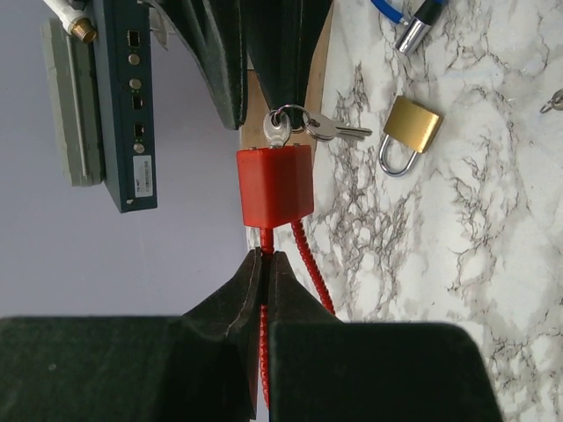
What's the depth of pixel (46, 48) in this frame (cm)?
39.8
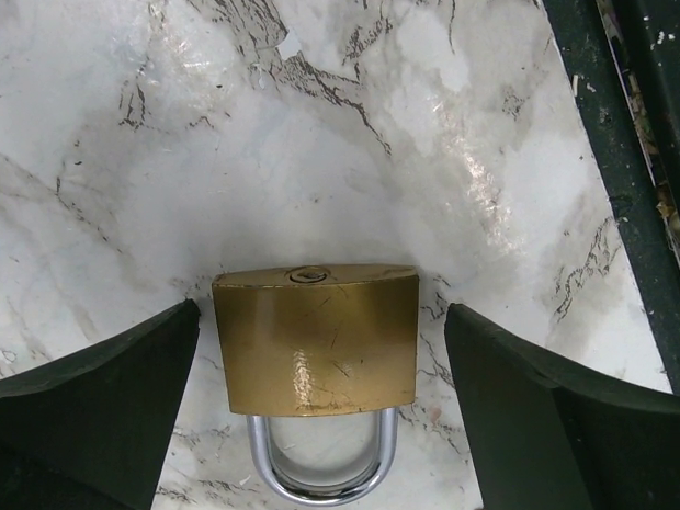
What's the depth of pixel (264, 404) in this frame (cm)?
13.8
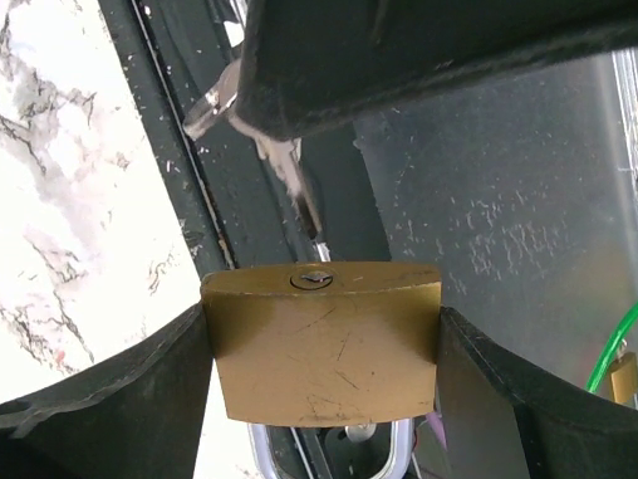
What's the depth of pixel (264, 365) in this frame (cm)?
14.0
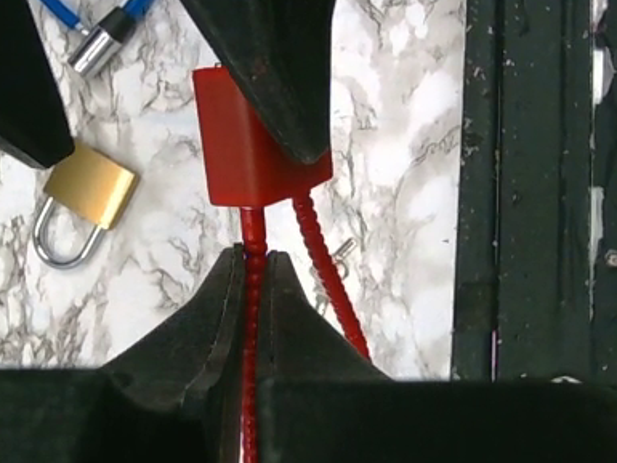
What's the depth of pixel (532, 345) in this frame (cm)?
44.9
